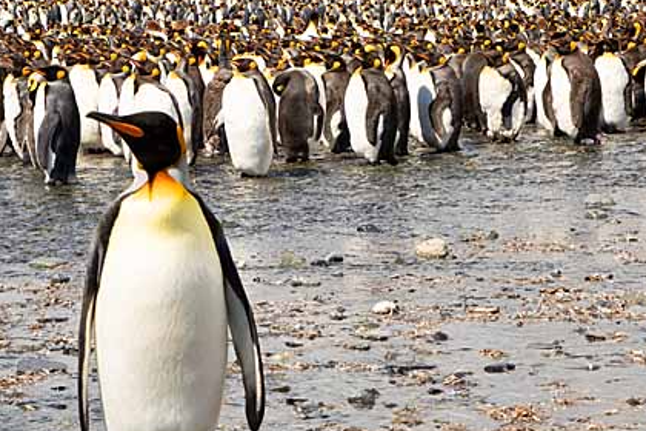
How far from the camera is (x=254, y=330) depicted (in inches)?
190

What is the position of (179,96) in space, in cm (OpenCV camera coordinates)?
(-160, -132, 1540)

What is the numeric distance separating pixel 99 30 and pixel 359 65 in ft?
55.3

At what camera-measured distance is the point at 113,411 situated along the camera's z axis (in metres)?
4.71

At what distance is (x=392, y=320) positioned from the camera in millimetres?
7691

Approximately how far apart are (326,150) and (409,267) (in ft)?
24.8

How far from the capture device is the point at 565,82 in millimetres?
17169

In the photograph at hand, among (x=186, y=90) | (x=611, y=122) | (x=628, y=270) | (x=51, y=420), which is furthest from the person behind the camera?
(x=611, y=122)

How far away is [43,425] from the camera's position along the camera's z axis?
5747mm

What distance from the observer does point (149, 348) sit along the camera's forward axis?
4606 mm

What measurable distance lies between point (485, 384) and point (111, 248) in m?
2.28

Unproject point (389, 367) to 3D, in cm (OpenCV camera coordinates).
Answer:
(32, 73, 663)

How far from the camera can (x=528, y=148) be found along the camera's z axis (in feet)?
55.3

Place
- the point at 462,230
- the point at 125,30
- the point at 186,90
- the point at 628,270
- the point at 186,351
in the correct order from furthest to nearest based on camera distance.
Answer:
the point at 125,30
the point at 186,90
the point at 462,230
the point at 628,270
the point at 186,351

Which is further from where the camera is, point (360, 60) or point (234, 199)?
point (360, 60)

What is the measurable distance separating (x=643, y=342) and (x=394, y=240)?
3.59 m

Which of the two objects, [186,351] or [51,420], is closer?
[186,351]

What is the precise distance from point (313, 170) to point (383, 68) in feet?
6.19

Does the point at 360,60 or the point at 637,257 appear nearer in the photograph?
the point at 637,257

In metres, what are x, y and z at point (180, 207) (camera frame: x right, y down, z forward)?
(-0.47, -0.03, 4.58)

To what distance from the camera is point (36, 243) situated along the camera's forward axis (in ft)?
34.9

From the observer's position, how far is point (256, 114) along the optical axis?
1400cm

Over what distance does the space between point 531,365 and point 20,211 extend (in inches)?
270
